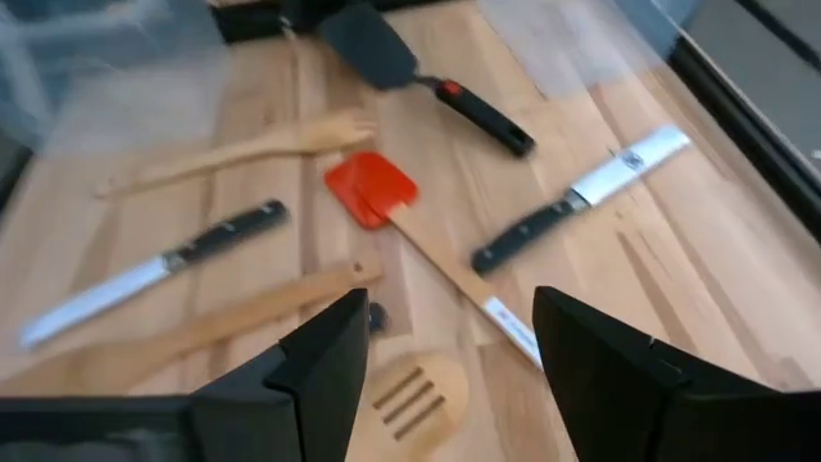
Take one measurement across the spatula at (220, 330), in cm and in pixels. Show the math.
True size: about 28.1 cm
Edges: (26, 395), (372, 280)
Size in pixels = sqrt((372 - 26)^2 + (395 - 280)^2) = 365 px
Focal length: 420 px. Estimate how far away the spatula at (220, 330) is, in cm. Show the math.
Distance from the camera = focal length * true size / size in pixels = 420 * 28.1 / 365 = 32.3 cm
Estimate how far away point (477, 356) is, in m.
0.30
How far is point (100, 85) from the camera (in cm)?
41.1
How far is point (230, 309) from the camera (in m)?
0.34
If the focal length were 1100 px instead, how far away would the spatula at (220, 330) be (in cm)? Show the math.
Distance from the camera = focal length * true size / size in pixels = 1100 * 28.1 / 365 = 84.7 cm
